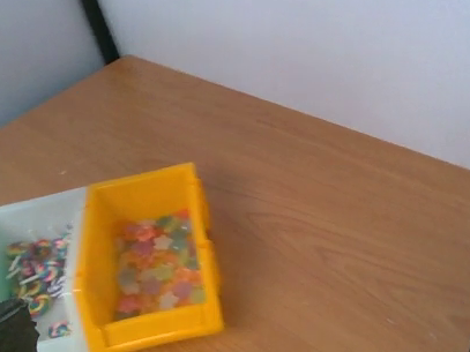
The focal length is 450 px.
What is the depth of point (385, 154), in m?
0.577
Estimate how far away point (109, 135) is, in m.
0.708
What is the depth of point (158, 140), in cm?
67.7
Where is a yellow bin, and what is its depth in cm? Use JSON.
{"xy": [155, 194], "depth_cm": 50.6}
